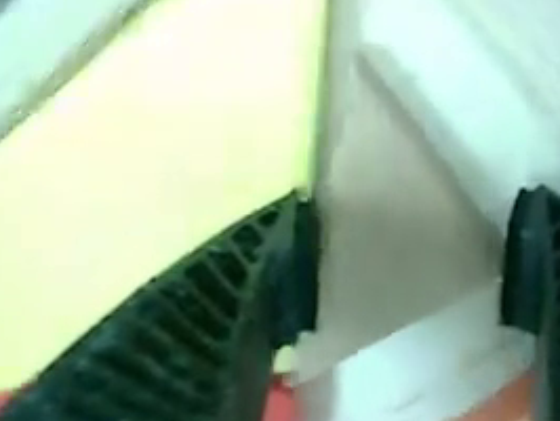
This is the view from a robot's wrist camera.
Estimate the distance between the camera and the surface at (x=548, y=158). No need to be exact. 12 centimetres
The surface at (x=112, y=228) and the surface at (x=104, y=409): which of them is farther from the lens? the surface at (x=112, y=228)
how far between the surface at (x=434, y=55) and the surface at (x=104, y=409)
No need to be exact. 6 centimetres
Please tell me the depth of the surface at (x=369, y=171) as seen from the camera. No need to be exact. 13 centimetres
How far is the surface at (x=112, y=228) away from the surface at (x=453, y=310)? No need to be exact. 5 centimetres
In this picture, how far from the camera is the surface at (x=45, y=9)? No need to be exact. 12 centimetres
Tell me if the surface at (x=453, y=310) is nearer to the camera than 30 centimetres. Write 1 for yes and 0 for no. 1
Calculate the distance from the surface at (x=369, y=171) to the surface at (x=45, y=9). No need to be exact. 5 centimetres
